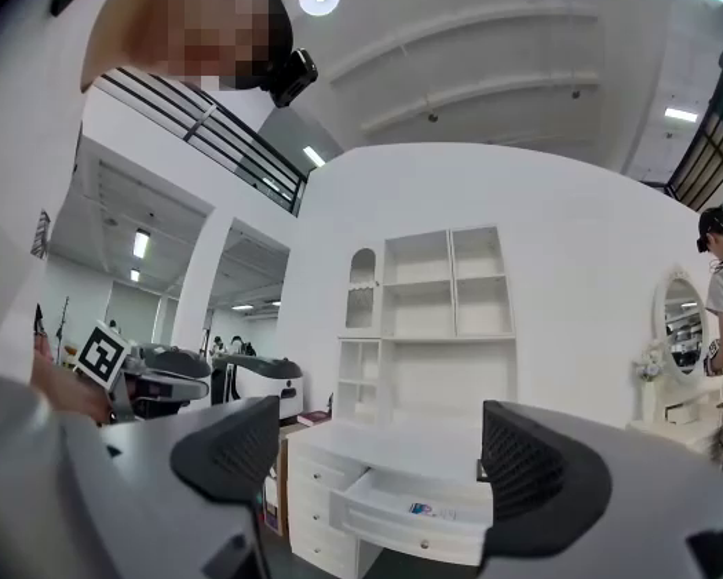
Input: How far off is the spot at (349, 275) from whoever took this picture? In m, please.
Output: 1.37
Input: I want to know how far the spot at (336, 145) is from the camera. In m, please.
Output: 3.68
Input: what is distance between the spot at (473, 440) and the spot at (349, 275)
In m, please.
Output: 1.19
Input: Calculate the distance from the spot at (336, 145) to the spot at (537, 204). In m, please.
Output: 3.83
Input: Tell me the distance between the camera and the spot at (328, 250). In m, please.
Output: 2.04
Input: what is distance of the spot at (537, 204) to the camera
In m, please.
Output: 1.09
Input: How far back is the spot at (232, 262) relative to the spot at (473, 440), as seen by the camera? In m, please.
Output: 2.67
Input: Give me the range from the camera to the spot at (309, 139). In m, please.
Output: 3.57
